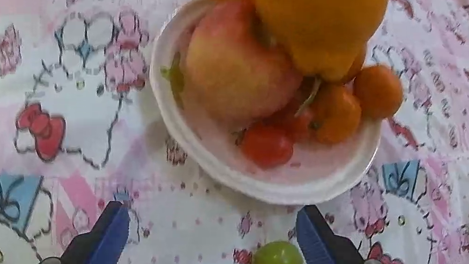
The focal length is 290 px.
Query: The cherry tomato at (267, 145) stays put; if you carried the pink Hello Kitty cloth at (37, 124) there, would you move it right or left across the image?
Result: right
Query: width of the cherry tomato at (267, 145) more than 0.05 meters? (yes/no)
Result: no
